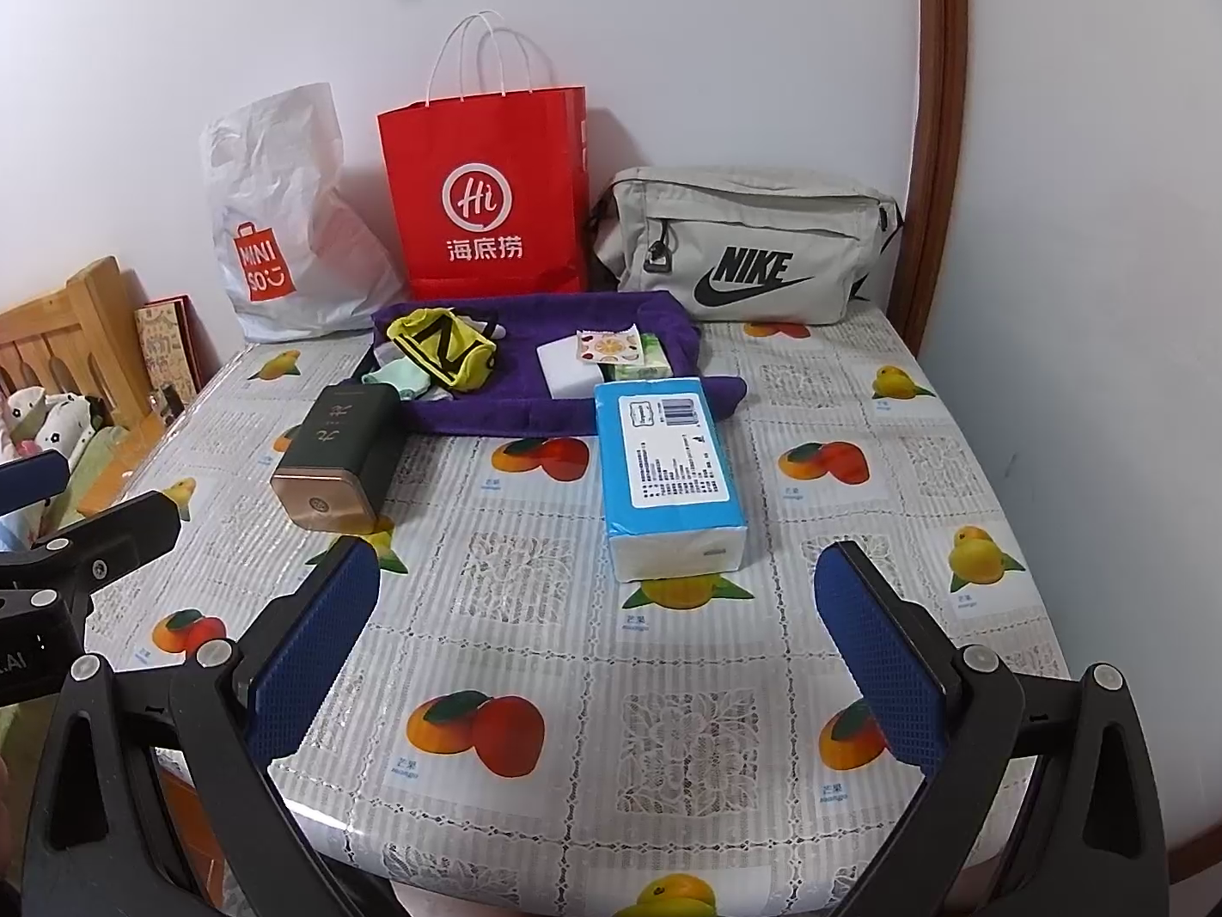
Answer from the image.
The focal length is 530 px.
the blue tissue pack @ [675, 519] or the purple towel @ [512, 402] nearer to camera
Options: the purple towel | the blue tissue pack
the blue tissue pack
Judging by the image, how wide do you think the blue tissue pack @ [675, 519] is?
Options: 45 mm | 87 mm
87 mm
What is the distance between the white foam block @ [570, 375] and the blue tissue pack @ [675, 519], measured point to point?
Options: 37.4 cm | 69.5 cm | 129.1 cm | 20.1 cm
20.1 cm
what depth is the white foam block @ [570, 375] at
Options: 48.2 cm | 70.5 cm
48.2 cm
